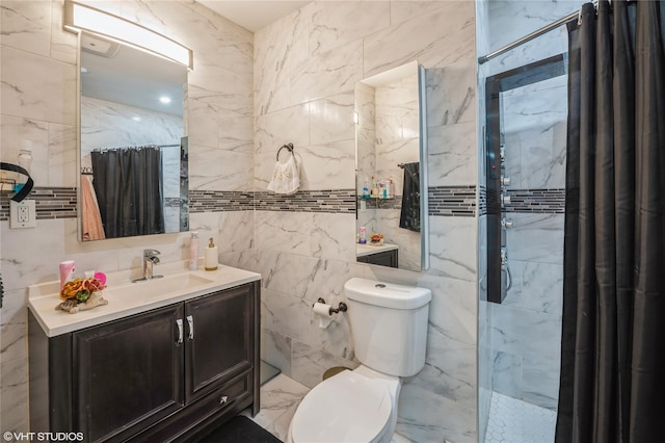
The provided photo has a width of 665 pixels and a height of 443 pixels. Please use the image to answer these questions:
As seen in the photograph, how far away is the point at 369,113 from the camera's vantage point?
1.60 metres

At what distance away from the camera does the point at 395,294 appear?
56.4 inches

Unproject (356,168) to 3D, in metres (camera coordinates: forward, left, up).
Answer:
(1.65, -0.13, 0.29)

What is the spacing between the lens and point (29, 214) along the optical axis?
1.36 meters

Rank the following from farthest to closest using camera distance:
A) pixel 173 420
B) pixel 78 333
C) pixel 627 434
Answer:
1. pixel 173 420
2. pixel 78 333
3. pixel 627 434

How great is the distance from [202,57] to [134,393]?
1.94 metres

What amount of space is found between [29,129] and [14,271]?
25.2 inches

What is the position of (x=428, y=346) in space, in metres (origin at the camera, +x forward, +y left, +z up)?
(1.52, -0.49, -0.63)

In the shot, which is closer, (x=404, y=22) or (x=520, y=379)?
(x=404, y=22)

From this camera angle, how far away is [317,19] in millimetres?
1892

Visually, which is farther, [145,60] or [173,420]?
[145,60]

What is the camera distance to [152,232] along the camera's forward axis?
175 centimetres

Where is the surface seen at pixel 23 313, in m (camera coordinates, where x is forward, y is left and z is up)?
(1.36, 1.40, -0.42)

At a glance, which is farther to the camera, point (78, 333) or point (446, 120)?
point (446, 120)

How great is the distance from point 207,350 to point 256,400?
517 mm

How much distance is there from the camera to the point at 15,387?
1347 mm

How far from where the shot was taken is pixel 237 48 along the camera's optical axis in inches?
85.8

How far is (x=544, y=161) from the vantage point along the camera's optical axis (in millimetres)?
1750

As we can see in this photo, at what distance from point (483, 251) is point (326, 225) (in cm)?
90

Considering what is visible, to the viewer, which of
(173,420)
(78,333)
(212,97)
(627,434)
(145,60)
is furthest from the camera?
(212,97)

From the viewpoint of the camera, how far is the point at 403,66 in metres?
1.46

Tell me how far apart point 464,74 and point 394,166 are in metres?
0.51

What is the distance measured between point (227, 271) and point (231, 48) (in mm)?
1570
